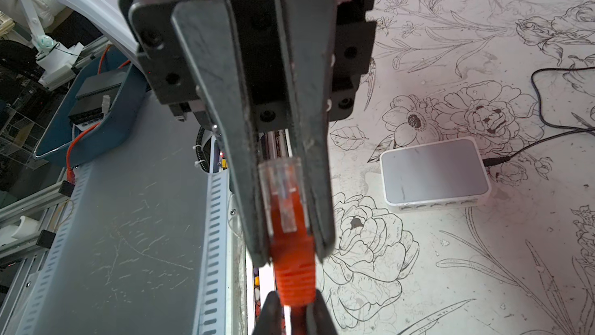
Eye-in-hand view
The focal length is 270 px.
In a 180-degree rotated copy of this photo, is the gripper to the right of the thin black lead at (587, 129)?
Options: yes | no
yes
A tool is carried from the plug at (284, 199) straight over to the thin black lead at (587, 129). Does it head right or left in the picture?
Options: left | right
right
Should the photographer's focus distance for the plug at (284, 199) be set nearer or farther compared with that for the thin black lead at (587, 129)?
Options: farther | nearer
nearer
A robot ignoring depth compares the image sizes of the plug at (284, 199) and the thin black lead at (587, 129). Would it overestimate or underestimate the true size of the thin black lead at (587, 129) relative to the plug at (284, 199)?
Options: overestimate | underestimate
underestimate
